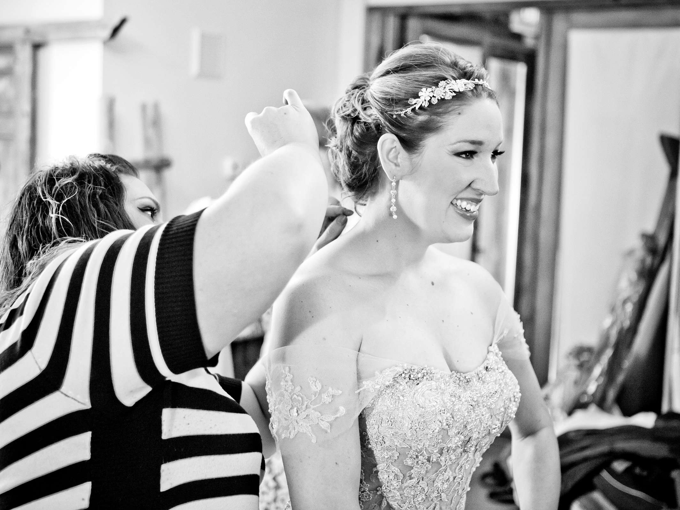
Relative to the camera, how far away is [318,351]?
1322 mm

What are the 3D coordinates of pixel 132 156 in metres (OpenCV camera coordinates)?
(-0.92, -0.44, 3.15)

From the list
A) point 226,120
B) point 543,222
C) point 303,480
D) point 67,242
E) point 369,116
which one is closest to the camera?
point 67,242

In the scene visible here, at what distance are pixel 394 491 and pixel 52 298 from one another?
0.91 meters

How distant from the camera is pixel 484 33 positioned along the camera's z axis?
14.7ft

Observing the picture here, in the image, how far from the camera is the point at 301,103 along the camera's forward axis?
933mm

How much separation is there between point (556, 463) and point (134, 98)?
2.33 metres

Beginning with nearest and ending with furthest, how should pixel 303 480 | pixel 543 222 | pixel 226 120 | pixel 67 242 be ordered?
pixel 67 242, pixel 303 480, pixel 226 120, pixel 543 222

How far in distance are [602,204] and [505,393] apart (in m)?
3.01

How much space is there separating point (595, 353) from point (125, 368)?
143 inches

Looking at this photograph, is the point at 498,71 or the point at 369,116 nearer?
the point at 369,116

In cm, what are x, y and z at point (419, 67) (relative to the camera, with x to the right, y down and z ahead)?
(17, -39, 147)

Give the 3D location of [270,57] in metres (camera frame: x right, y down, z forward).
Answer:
(-0.39, -1.12, 4.02)

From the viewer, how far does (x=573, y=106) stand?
13.9 ft

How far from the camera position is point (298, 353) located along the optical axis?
4.31 ft

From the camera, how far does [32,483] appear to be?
0.76m

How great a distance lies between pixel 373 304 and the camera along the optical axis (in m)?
1.44

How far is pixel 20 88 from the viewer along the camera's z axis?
9.96 ft

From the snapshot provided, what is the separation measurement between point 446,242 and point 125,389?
84 cm

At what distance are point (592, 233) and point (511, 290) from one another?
0.65 metres

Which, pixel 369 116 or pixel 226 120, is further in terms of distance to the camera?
pixel 226 120

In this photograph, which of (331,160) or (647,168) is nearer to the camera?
(331,160)

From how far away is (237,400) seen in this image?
1.31m
